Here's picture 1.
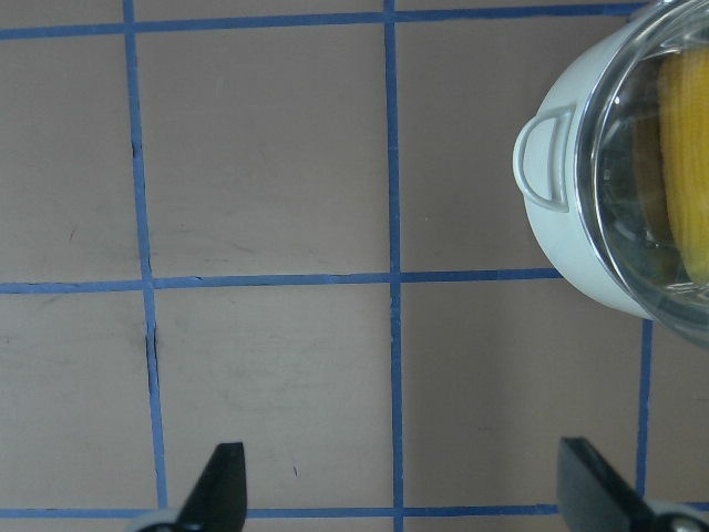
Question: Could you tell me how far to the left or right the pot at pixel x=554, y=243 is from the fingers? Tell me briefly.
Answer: Maybe 5.9 inches to the right.

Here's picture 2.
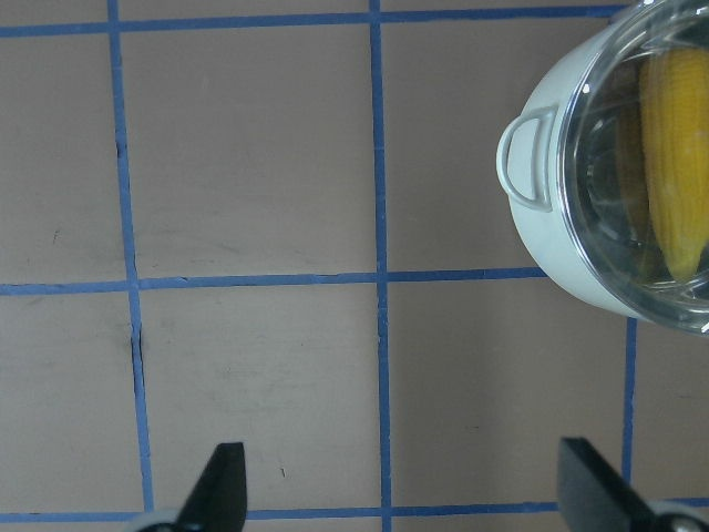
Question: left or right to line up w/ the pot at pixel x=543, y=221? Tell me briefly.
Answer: I'd say right.

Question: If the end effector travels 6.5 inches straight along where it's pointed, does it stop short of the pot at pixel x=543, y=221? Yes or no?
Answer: Yes.

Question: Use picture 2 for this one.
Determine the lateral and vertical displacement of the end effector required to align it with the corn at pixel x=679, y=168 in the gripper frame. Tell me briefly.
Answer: Shift 9.3 inches to the right and 4.3 inches up.

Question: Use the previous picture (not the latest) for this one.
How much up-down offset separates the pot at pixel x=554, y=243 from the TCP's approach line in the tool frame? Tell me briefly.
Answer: Shift 2.0 inches up to line up.

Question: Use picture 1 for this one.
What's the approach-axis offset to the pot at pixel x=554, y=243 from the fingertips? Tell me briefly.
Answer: That'd be 10.6 inches.

